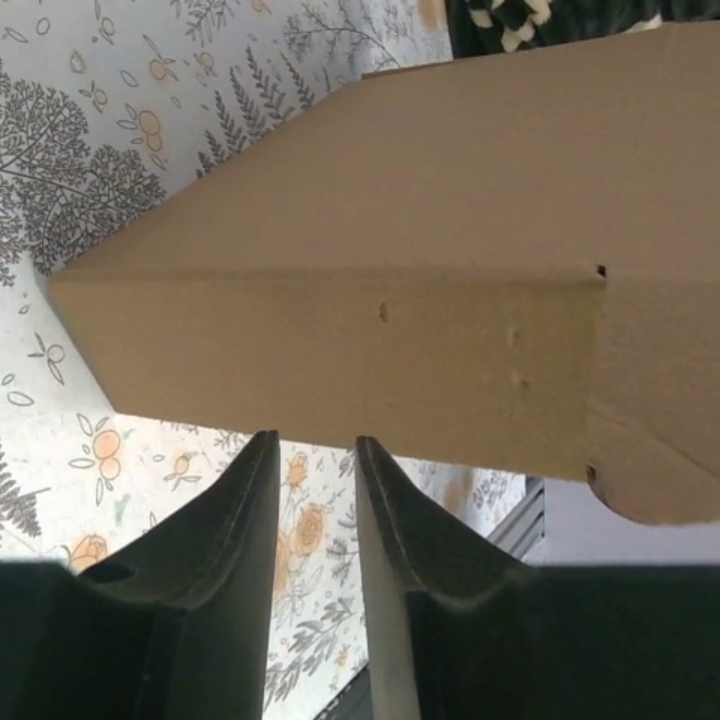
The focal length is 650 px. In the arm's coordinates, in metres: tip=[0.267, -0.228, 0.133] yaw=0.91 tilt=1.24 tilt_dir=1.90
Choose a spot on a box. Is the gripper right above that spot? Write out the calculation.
Box: pixel (567, 263)
Spot straight below the gripper: (4, 430)
Error right in the picture ≈ 0.018 m
Error up in the picture ≈ 0.041 m
Picture right, in the arm's axes = (cos(yaw), sin(yaw)) = (cos(0.91), sin(0.91)) = (0.614, 0.790)
Picture up, in the arm's axes = (-sin(yaw), cos(yaw)) = (-0.790, 0.614)
Move = error right × picture right + error up × picture up = 0.018 × (0.614, 0.790) + 0.041 × (-0.790, 0.614) = (-0.021, 0.039) m
Target = tip + move = (0.267, -0.228) + (-0.021, 0.039) = (0.246, -0.189) m
Length of the move = √((-0.021)² + 0.039²) = 0.044 m
Lined up (within 0.02 m)? 0.044 ≥ 0.02, so no
